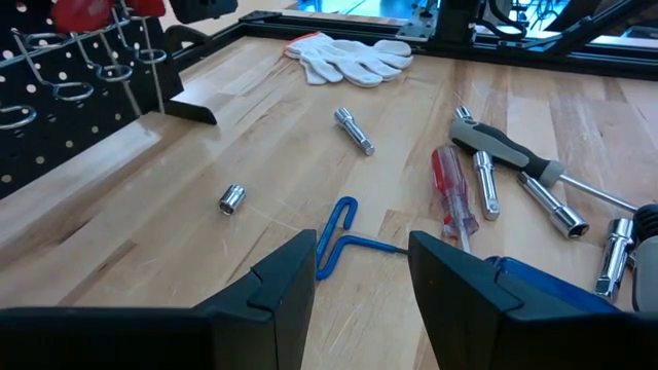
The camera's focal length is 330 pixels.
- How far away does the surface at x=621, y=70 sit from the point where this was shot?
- 436 millimeters
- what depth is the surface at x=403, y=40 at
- 520 millimeters
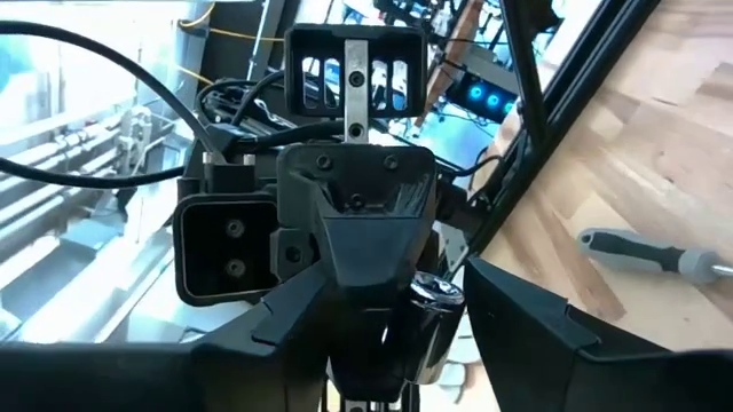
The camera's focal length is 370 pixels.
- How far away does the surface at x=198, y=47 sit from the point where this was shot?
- 4166 millimeters
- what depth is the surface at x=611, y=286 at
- 304 millimeters
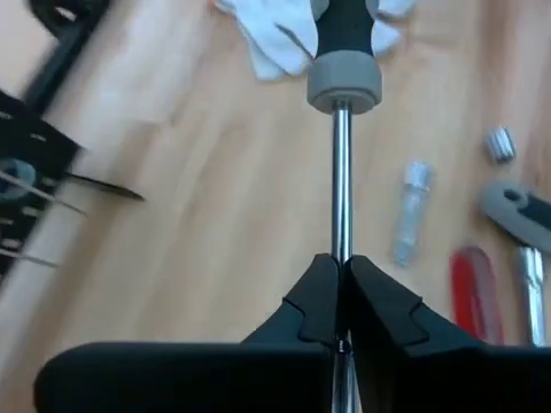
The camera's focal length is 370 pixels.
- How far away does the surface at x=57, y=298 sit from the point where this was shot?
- 297 millimeters
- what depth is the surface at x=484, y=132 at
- 261 millimeters
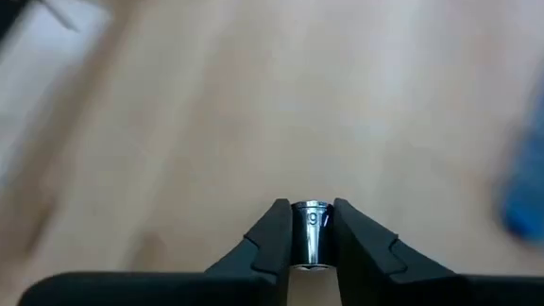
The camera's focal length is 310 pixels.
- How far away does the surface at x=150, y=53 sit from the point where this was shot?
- 136 millimeters
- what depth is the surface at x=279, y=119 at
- 111 millimeters
